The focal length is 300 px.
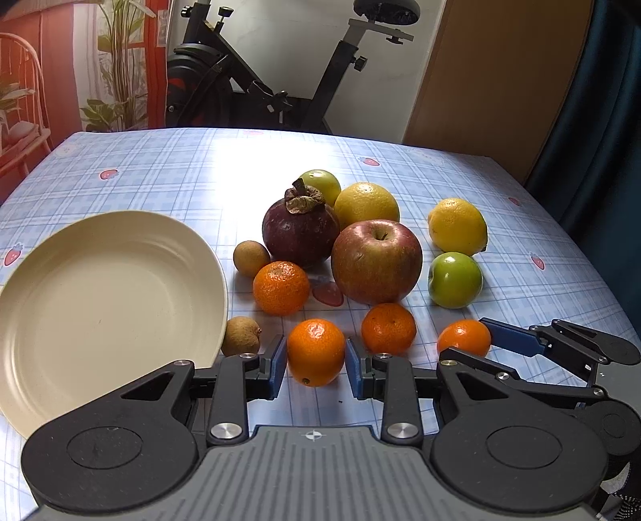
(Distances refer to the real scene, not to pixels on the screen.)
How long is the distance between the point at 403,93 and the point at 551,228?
0.91 metres

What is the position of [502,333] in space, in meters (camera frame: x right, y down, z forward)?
(0.137, 0.045, 0.185)

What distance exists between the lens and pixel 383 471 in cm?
4.9

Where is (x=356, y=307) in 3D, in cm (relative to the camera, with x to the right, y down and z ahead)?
(3.1, 2.7, 22.4)

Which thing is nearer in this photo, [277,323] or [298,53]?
[277,323]

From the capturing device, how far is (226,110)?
988 millimetres

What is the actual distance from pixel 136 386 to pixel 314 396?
120 mm

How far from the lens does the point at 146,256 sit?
212mm

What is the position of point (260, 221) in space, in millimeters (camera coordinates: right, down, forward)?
(-50, -46, 273)

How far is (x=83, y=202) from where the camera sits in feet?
0.83

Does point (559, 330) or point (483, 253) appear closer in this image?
point (559, 330)

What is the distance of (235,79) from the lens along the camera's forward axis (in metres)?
0.89

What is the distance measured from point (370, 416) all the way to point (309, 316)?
82 millimetres

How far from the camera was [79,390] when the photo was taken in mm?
136

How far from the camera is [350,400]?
17.4 cm

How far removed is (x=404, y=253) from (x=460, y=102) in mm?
537

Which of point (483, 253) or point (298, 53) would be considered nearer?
point (483, 253)

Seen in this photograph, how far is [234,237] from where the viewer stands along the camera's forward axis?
0.25 metres

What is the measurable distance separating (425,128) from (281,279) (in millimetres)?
569

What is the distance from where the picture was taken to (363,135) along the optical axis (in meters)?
1.22

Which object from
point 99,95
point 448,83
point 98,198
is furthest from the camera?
point 99,95

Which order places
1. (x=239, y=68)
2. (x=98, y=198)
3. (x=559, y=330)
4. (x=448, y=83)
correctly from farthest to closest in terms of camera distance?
(x=239, y=68) > (x=448, y=83) > (x=98, y=198) > (x=559, y=330)

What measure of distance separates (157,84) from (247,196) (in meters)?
0.92
